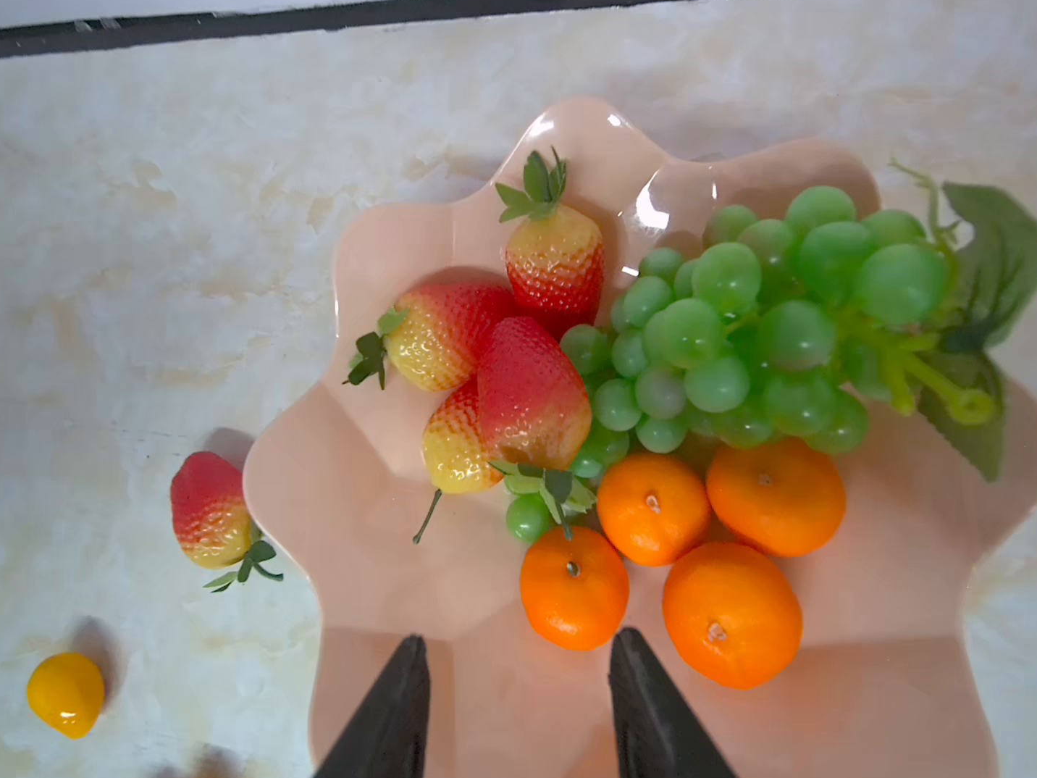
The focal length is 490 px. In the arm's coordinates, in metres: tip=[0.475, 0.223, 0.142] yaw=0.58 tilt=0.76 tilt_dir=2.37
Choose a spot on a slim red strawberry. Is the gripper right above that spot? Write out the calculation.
Slim red strawberry: pixel (534, 405)
Going straight down, the gripper lands at: (572, 602)
Offset right in the image: about -0.009 m
Offset up in the image: about 0.062 m
Image right, in the arm's axes = (cos(yaw), sin(yaw)) = (cos(0.58), sin(0.58)) = (0.836, 0.548)
Image up, in the arm's axes = (-sin(yaw), cos(yaw)) = (-0.548, 0.836)
Move = offset right * image right + offset up * image up = -0.009 * (0.836, 0.548) + 0.062 * (-0.548, 0.836) = (-0.041, 0.047) m
Goal = tip + move = (0.475, 0.223) + (-0.041, 0.047) = (0.434, 0.270) m
Distance to move = sqrt((-0.041)^2 + 0.047^2) = 0.062 m
Lined up (within 0.02 m)? 0.062 >= 0.02, so no
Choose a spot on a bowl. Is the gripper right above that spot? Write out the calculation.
Bowl: pixel (858, 742)
Going straight down, the gripper lands at: (572, 602)
Offset right in the image: about 0.086 m
Offset up in the image: about -0.033 m
Image right, in the arm's axes = (cos(yaw), sin(yaw)) = (cos(0.58), sin(0.58)) = (0.836, 0.548)
Image up, in the arm's axes = (-sin(yaw), cos(yaw)) = (-0.548, 0.836)
Move = offset right * image right + offset up * image up = 0.086 * (0.836, 0.548) + (-0.033) * (-0.548, 0.836) = (0.090, 0.020) m
Goal = tip + move = (0.475, 0.223) + (0.090, 0.020) = (0.565, 0.243) m
Distance to move = sqrt(0.090^2 + 0.020^2) = 0.092 m
Lined up (within 0.02 m)? 0.092 >= 0.02, so no
